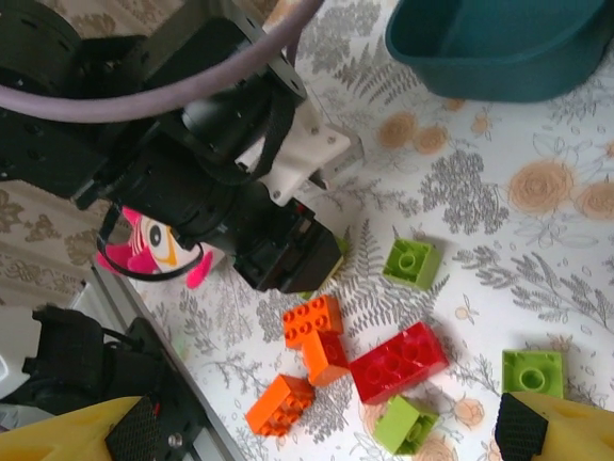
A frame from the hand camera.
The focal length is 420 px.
camera to the red lego seen at (403, 362) distance pls
Give it in mm. Leave out the unit. -> 283
camera to the orange lego brick seen at (288, 397) distance pls
Give it in mm. Leave out the unit. -> 318
camera to the pink plush toy distance pls
Give it in mm. Leave out the unit. -> 437
Length of the red lego seen at (403, 362), in mm? Leave out the unit. -> 66
So how long's the orange lego brick seen at (288, 397), in mm? Leave out the unit. -> 54
Please estimate how far the orange lego brick seen at (288, 397) lies from the pink plush toy seen at (152, 251). Give it in mm. Leave out the unit. -> 224
Looking at the picture, what's the actual width of the orange lego brick seen at (288, 397), in mm? Leave out the unit. -> 35
